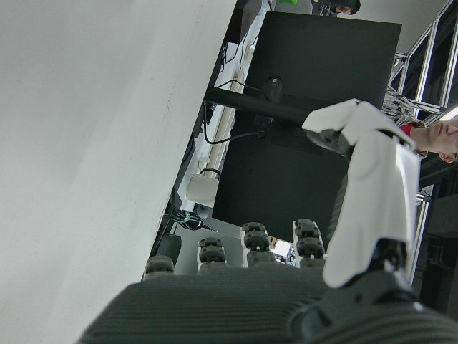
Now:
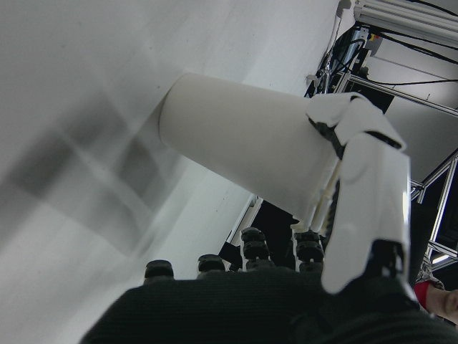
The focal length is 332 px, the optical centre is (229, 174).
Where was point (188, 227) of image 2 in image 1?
[173, 22]
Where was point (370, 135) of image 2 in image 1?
on the gripper
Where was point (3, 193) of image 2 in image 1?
out of view
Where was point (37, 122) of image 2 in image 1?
out of view
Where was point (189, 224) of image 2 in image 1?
[173, 20]
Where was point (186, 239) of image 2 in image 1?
[173, 37]
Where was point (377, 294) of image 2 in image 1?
on the gripper
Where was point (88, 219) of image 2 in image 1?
out of view
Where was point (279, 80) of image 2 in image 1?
out of view
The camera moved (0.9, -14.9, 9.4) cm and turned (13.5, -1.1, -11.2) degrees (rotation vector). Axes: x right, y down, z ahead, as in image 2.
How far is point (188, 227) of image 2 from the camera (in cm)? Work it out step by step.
In image 1: (173, 22)
Lens distortion: small
With the camera's turn undone = (173, 22) rotated by (-13.5, 1.1, 11.2) degrees = (204, 102)
Parallax in y = 102 − 227 = -125 px
Pixels from centre = 102 − 174 = -72 px
Depth = (focal length × move down − pixels from centre × move ahead) ÷ parallax = (332 × (-14.9) − (-72) × 9.4) ÷ (-125) = (-4946.8 − (-676.8)) ÷ (-125) = -4270 ÷ (-125) = 34.2 cm
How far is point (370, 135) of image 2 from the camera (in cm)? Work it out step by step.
In image 1: it moves with the camera, so can't triangulate
Depth ≈ 9.0 cm
